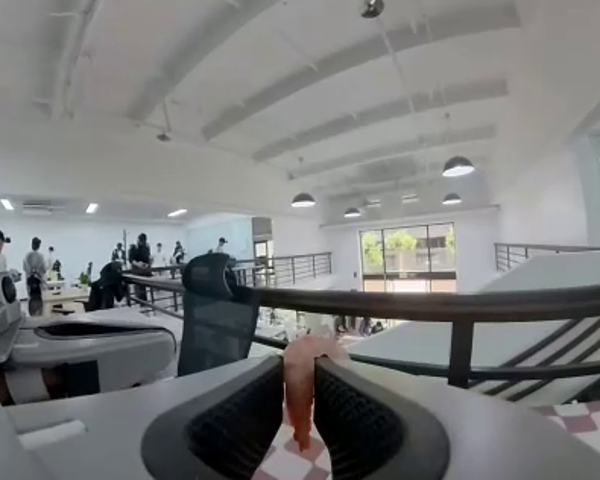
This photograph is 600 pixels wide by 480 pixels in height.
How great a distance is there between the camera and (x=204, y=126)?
158.18 inches

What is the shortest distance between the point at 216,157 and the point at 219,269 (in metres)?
4.484

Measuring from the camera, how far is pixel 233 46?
2.234m

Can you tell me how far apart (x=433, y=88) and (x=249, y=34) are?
291.6cm

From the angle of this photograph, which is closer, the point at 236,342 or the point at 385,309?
the point at 385,309

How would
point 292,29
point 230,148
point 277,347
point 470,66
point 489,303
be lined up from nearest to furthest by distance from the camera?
point 489,303 < point 277,347 < point 292,29 < point 470,66 < point 230,148

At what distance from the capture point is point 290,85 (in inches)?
120.69

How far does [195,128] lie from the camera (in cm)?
396.7

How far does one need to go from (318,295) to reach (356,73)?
11.258ft

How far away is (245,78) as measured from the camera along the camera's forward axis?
2.864 metres

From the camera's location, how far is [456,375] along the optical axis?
0.513 m

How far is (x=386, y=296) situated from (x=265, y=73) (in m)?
3.434

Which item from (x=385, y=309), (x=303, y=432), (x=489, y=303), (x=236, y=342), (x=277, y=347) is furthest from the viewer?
(x=277, y=347)

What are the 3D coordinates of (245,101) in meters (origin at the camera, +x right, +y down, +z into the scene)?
(-0.905, -2.310, 3.421)

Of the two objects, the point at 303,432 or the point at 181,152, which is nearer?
the point at 303,432

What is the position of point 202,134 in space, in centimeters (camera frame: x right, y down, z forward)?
(-194.8, -212.4, 417.3)

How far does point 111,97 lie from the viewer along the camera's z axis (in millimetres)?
2474

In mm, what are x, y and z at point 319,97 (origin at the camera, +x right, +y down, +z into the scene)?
(327, -2350, 3439)

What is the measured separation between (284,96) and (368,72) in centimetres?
128.8

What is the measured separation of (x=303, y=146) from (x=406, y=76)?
2450mm

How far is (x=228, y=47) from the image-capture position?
2245 millimetres

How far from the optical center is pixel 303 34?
2187 millimetres

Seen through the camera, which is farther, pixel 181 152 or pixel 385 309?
pixel 181 152
